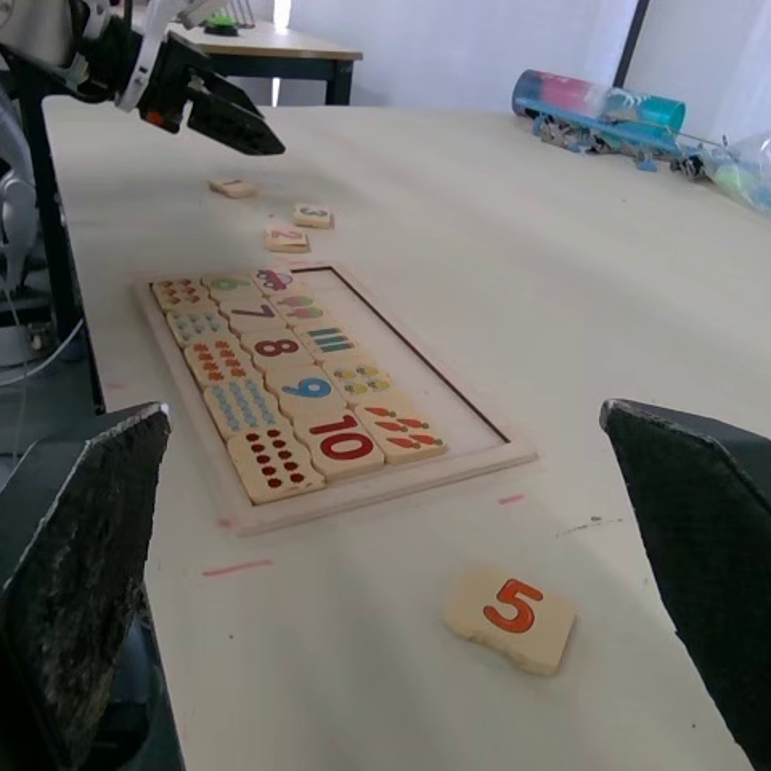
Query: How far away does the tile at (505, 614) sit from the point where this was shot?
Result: 19.3 cm
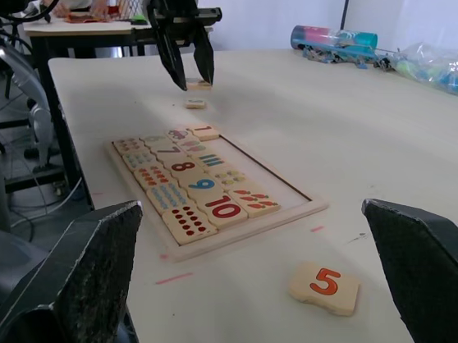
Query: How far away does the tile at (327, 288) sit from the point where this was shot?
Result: 18.0 cm
